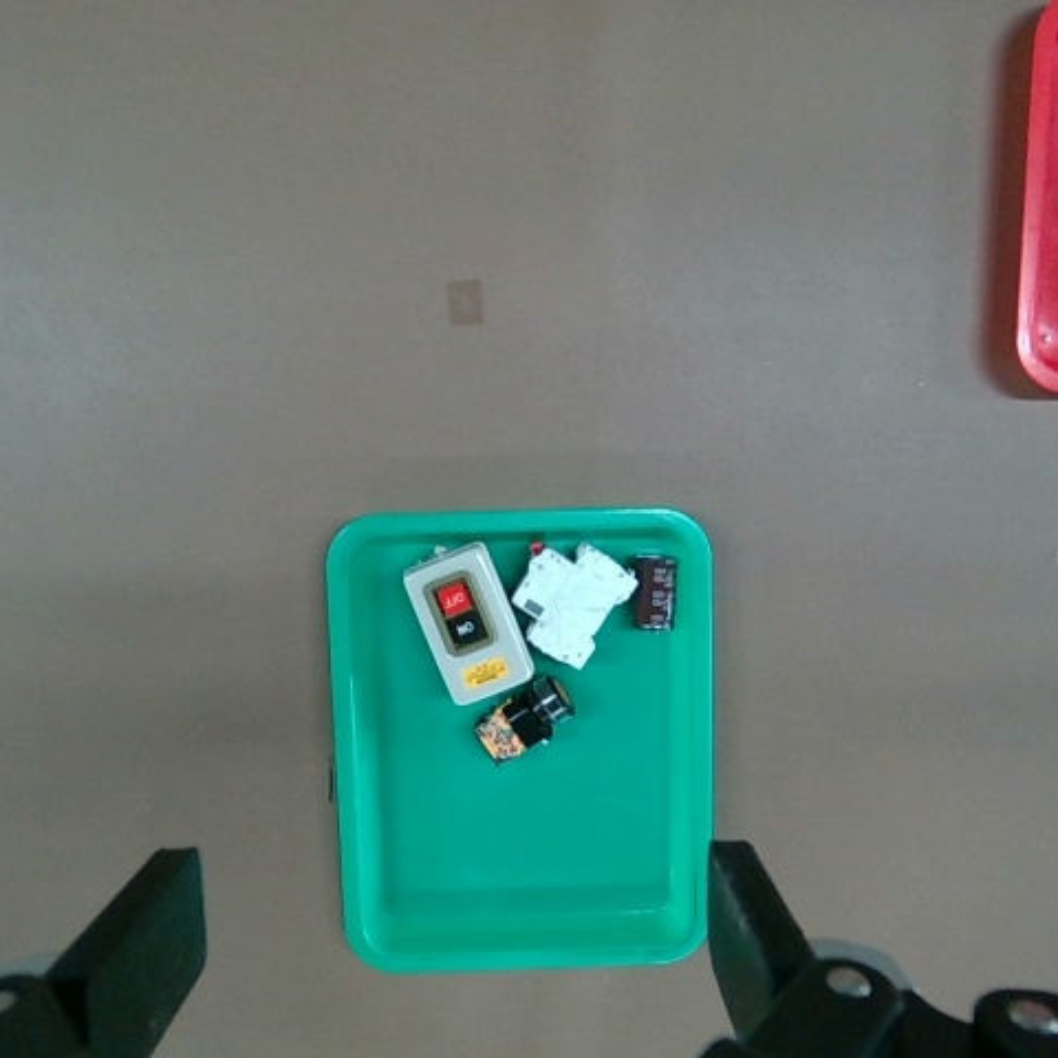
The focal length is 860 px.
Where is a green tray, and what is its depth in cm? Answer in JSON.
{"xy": [558, 858], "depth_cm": 63.4}
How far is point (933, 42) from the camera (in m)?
0.572
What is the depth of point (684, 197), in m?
0.582
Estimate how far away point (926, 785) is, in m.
0.633
